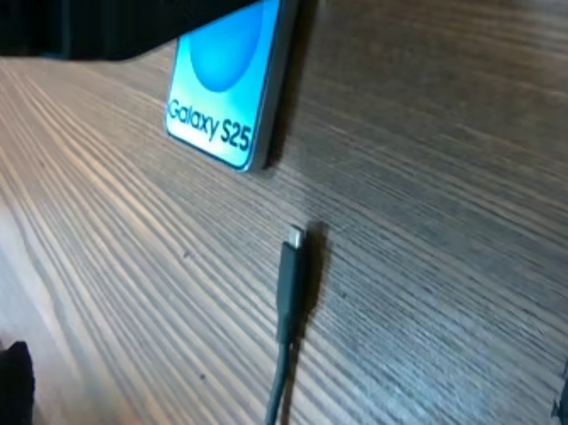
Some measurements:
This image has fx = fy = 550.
Question: Along the viewing direction, how far away is the phone at (233, 51)? Tell me briefly.
Answer: Roughly 20.3 cm from the viewpoint.

Question: What side-to-side motion aligns the claw with the phone at (233, 51)? Tell me briefly.
Answer: Roughly 2.5 cm left.

Question: image from the wrist: is it up or down to get on the phone at (233, 51)
Answer in a sentence.
Answer: That's a move up.

